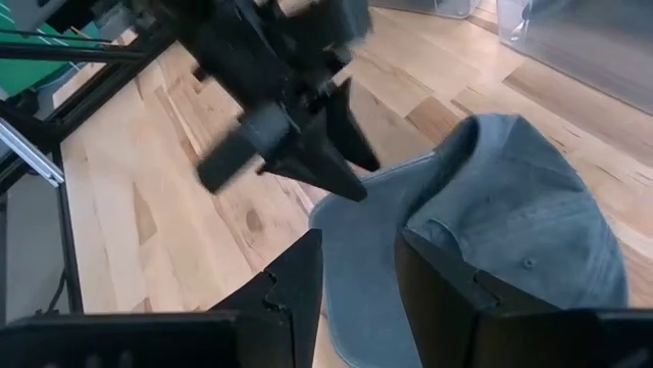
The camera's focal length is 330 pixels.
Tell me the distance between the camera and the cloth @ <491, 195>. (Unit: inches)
9.9 inches
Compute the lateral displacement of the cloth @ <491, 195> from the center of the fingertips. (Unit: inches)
Right 4.3 inches
